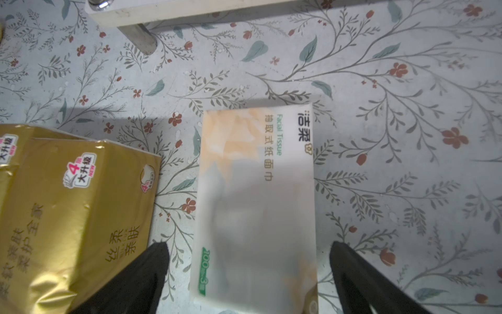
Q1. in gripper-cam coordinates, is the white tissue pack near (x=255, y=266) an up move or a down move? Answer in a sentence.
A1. Head down to aim at the white tissue pack near (x=255, y=266).

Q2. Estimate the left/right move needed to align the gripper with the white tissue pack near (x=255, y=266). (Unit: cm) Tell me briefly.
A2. Around 0.4 centimetres right.

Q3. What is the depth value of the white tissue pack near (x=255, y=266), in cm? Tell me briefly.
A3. 11.8 centimetres from the camera.

